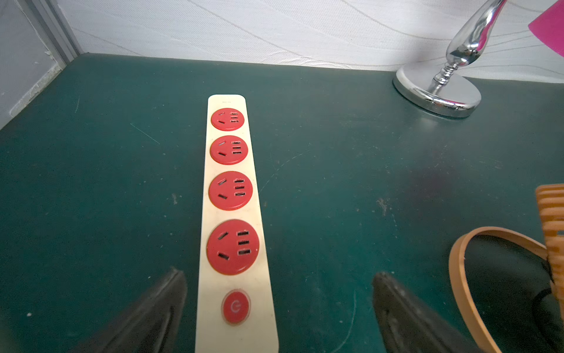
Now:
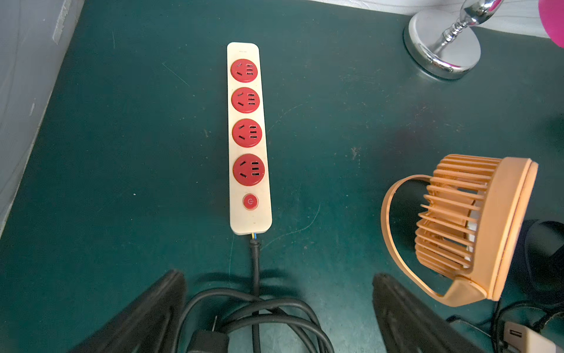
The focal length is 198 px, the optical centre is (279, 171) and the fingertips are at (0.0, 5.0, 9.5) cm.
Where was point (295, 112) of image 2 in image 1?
[295, 163]
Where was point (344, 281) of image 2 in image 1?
out of view
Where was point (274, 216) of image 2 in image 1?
[282, 329]
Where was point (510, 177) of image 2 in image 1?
out of view
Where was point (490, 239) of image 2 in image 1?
out of view
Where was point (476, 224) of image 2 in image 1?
out of view
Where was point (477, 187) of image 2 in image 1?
out of view
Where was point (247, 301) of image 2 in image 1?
out of view
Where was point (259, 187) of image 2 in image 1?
[252, 276]
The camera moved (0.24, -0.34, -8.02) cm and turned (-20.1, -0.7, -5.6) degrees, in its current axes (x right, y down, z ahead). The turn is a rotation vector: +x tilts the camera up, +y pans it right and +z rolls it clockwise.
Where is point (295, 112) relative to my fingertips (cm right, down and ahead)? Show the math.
Match in image 1: (295, 163)
Lens distortion: small, but non-square pixels can throw off triangulation
Depth ~ 29.3 cm
Right of the camera ~ 2.4 cm
Down from the camera ~ -8.1 cm
From the fingertips = (right, down, depth) - fingertips = (2.4, -8.1, 29.3) - (0.0, 5.0, 9.5) = (2.4, -13.1, 19.8) cm
Would closing now pinch that exact spot? no
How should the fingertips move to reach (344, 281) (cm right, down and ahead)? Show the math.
Match in image 1: out of view, so can't triangulate
Depth ~ 23.2 cm
Right of the camera ~ 7.6 cm
Down from the camera ~ 12.2 cm
From the fingertips = (right, down, depth) - fingertips = (7.6, 12.2, 23.2) - (0.0, 5.0, 9.5) = (7.6, 7.2, 13.7) cm
Would closing now pinch that exact spot? no
